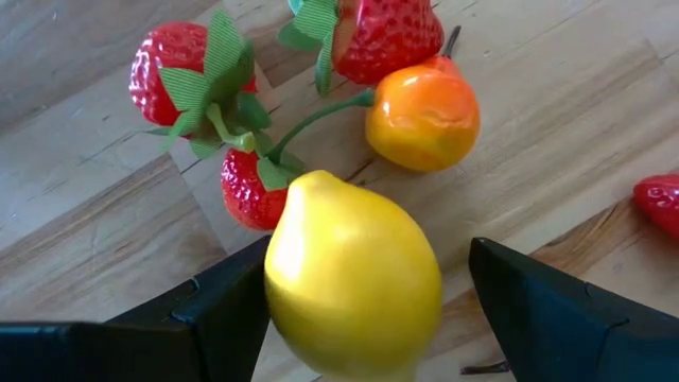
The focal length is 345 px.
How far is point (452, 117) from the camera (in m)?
0.083
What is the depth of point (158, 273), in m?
0.111
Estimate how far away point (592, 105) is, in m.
0.111
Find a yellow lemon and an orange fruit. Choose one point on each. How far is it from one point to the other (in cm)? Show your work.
Yellow lemon: pixel (354, 278), depth ≈ 7.1 cm
Orange fruit: pixel (421, 115), depth ≈ 8.3 cm
Difference in the image plane ≈ 4.0 cm
Depth difference = 8.3 - 7.1 = 1.2 cm
Straight-line distance = √(difference in the image plane² + depth difference²) = √(4.0² + 1.2²) = 4.2 cm
